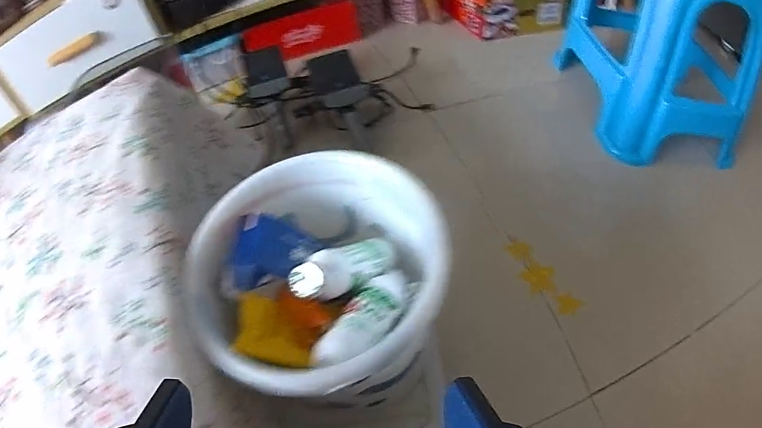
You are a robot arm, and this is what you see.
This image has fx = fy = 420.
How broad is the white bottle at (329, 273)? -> Somewhere near 36 mm.
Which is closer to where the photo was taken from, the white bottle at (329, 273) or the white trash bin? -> The closer one is the white bottle.
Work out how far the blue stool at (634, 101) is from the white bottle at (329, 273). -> Close to 670 mm.
